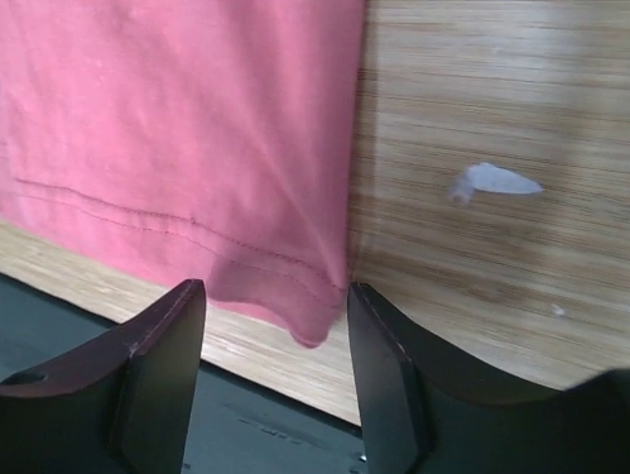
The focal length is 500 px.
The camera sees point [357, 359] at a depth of 130 mm.
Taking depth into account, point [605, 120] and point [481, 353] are 67 mm apart.
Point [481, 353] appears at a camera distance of 140 mm.
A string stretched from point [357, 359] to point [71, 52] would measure 145 mm.
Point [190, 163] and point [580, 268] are 115 mm apart.
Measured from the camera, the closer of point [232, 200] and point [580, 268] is point [580, 268].
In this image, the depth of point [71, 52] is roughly 171 mm.
